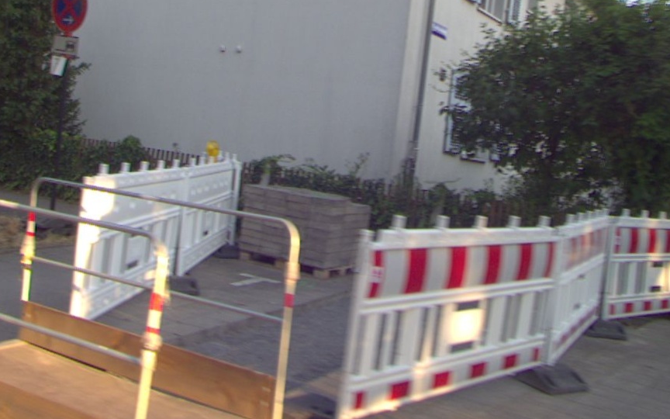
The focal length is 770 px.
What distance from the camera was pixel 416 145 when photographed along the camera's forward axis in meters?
11.9

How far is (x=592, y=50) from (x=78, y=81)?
10.9 meters

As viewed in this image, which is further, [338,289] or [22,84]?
[22,84]

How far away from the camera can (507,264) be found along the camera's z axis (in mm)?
4950

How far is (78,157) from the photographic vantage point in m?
12.9

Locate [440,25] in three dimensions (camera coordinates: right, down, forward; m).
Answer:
(1.72, -2.89, 12.30)

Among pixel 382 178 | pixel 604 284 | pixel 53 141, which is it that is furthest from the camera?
pixel 53 141

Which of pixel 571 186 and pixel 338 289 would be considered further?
pixel 571 186

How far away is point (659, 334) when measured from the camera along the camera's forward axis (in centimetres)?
778

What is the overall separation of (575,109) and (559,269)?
3.72 m

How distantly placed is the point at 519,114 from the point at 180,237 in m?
3.95

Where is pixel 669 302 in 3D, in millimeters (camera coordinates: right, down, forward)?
(3583, 946, 8216)

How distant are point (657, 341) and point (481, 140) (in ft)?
10.2

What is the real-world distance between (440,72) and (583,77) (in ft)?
14.1

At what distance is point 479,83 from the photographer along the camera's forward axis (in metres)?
9.99

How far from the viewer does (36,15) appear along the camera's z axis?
1357 cm

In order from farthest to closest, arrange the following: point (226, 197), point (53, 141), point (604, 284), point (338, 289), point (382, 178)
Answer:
point (53, 141)
point (382, 178)
point (226, 197)
point (338, 289)
point (604, 284)

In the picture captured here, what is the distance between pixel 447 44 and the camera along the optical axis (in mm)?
12577

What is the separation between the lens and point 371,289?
28.2 ft

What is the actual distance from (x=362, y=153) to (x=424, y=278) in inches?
304

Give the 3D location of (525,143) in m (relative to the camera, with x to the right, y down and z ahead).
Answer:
(2.30, -0.78, 9.16)

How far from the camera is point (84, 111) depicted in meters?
15.6

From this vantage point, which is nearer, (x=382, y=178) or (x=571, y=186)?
(x=571, y=186)
